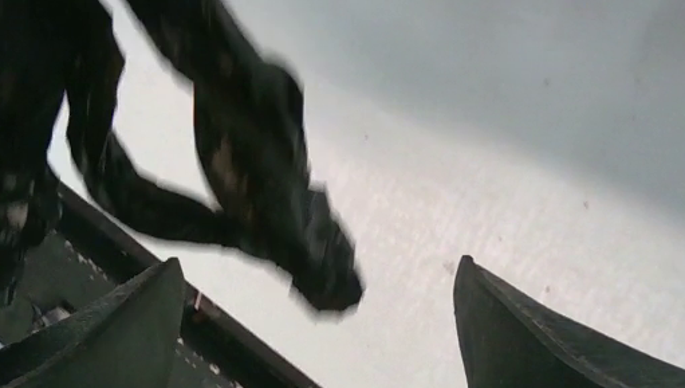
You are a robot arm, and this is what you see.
Q: what is distance of pixel (567, 333) to the camera
A: 99 millimetres.
Q: What depth would a depth sensor at the camera report for pixel (489, 259)?
A: 216 millimetres.
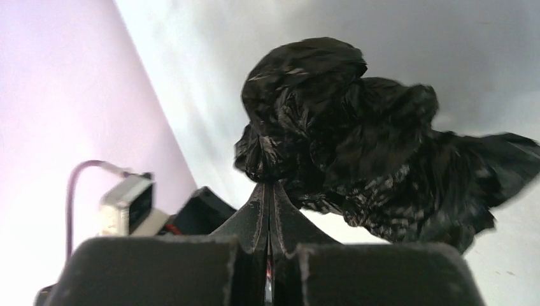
Q: what is distance of pixel (232, 166) to the camera
A: 557 millimetres.
Q: What depth would a depth sensor at the camera report for pixel (113, 32)?
A: 731 millimetres.
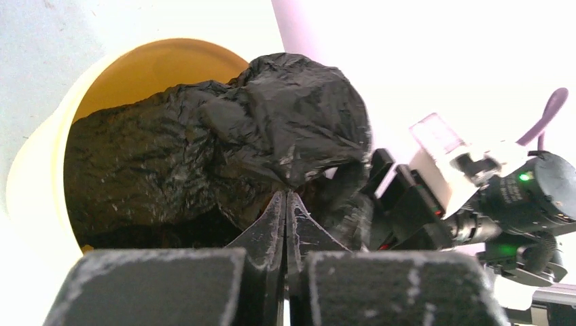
Q: what is distance of pixel (193, 45) to the camera
A: 250 millimetres.
Q: What depth would a depth sensor at the camera report for pixel (498, 148)?
A: 198 millimetres.
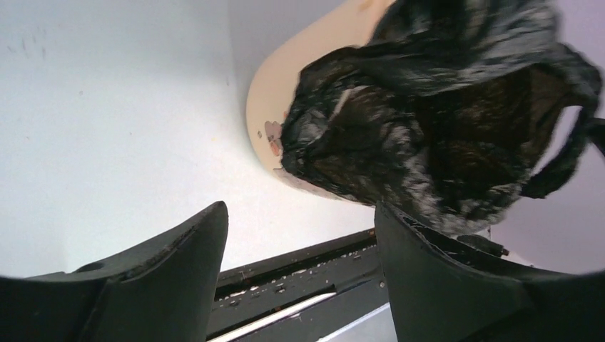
Q: what is distance of pixel (426, 255) to the camera
A: 87 millimetres.
Q: What depth would a depth sensor at the camera report for pixel (317, 43)?
A: 244 millimetres.
